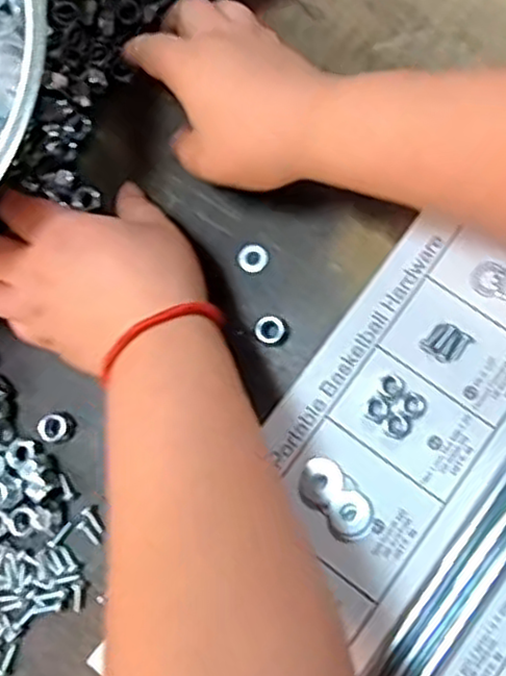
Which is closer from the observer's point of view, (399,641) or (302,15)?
(399,641)

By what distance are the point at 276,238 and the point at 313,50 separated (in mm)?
119

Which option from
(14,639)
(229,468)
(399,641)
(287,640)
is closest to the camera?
(287,640)

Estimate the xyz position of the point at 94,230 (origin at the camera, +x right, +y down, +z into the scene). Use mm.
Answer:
(-76, -53, 364)

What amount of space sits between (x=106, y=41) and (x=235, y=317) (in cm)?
18.6

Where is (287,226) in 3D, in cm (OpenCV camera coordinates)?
(2.0, -6.4, 41.6)

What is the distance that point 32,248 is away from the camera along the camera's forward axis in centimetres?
37.9

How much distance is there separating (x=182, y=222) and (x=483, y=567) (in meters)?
0.247

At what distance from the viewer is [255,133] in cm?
34.0

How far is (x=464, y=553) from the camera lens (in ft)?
1.213

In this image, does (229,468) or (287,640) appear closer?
(287,640)

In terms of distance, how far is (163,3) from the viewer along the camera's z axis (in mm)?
441

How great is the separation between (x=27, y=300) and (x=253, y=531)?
0.173 m

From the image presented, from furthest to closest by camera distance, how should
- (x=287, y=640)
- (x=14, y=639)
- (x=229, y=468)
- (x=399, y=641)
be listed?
1. (x=14, y=639)
2. (x=399, y=641)
3. (x=229, y=468)
4. (x=287, y=640)

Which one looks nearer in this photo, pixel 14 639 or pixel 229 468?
pixel 229 468

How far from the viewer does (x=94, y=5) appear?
43.4 cm

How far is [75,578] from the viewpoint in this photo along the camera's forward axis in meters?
0.406

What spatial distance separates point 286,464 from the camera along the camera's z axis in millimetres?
391

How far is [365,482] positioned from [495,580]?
3.12 inches

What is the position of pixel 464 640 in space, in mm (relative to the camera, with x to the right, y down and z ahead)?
(105, 149, 365)

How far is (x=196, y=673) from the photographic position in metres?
0.262

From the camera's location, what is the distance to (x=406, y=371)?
387mm

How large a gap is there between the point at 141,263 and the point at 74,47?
0.562ft
